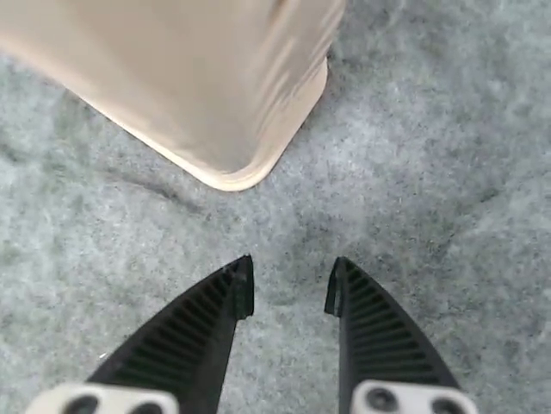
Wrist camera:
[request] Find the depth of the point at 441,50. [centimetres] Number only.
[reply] 15.7
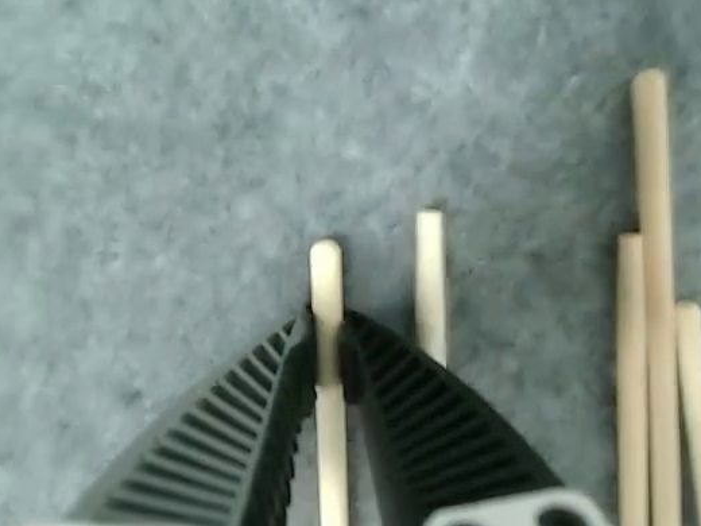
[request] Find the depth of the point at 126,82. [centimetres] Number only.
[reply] 10.6
